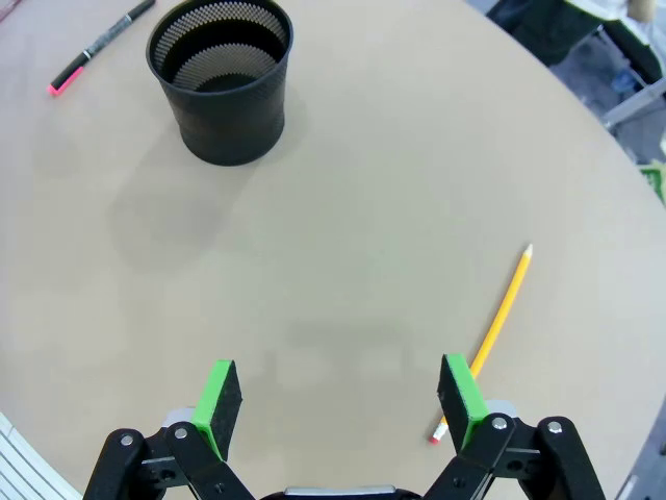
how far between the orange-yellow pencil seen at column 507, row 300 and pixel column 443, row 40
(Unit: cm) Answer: 25 cm
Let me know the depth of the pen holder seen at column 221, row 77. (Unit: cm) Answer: 27 cm
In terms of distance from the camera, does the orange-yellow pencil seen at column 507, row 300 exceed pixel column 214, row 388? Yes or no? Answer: yes
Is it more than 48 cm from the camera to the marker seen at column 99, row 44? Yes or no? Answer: no
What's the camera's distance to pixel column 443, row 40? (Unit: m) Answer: 0.32 m
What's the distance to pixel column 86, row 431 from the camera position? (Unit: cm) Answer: 22 cm
